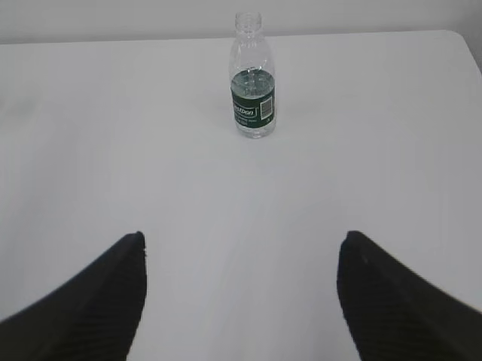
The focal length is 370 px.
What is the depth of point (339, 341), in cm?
35.4
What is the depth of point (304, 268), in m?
0.402
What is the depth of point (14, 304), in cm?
40.1
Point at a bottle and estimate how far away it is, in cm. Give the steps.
Position in the image: (251, 65)
Opposite edges: (230, 75), (274, 74)
Size in pixels = √((274 - 230)² + (75 - 74)²) = 44 px
Physical size ≈ 5.5 cm
Distance = focal length × physical size / size in pixels = 370 × 5.5 / 44 = 46.2 cm
